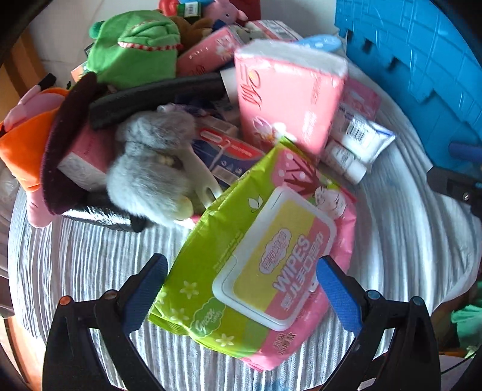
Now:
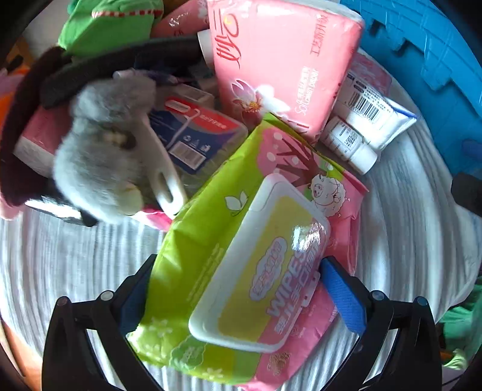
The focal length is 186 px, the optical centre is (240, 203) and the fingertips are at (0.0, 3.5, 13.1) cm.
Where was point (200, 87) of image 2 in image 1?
[224, 119]
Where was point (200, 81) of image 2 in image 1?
[223, 113]
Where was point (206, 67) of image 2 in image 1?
[227, 101]
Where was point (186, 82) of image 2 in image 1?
[212, 114]
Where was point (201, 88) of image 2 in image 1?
[225, 120]
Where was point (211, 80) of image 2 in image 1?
[232, 112]
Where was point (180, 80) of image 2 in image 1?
[208, 112]
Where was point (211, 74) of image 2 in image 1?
[231, 107]
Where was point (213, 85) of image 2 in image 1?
[234, 117]
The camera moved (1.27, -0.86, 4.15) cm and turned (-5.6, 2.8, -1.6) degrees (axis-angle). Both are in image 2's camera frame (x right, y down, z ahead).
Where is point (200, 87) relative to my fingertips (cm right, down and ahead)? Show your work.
Match in image 1: (224, 119)
Lens distortion: too large to triangulate
Depth ~ 14.6 cm
Right of the camera ~ -3.7 cm
Down from the camera ~ -10.8 cm
From the fingertips = (right, down, depth) - fingertips = (-3.7, -10.8, 14.6) - (0.0, 3.5, 13.1) = (-3.7, -14.3, 1.5) cm
Is that point where the fingertips would close? no
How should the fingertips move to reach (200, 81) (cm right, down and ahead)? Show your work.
Match in image 1: (223, 113)
Lens distortion: too large to triangulate
Depth ~ 14.6 cm
Right of the camera ~ -3.8 cm
Down from the camera ~ -11.7 cm
From the fingertips = (right, down, depth) - fingertips = (-3.8, -11.7, 14.6) - (0.0, 3.5, 13.1) = (-3.8, -15.2, 1.5) cm
Is that point where the fingertips would close? no
